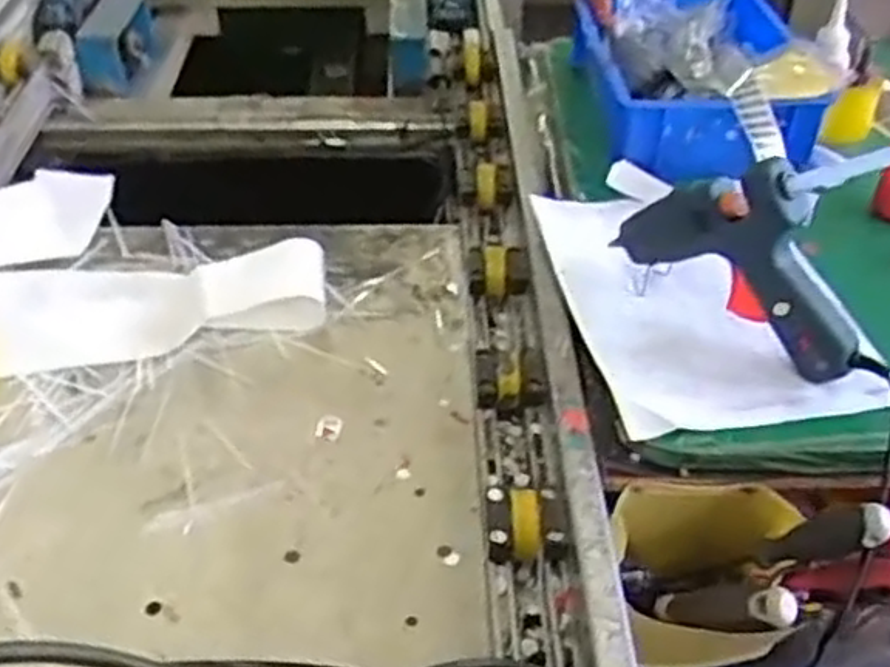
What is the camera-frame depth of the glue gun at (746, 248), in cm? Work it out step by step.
Edge pixels: (629, 216), (851, 369)
True span across the view ≈ 19.3 cm
Span in pixels = √((851 − 629)² + (369 − 216)²) = 270 px
Focal length ≈ 1020 px
Distance from the camera = focal length × true span / span in pixels = 1020 × 19.3 / 270 = 72.9 cm
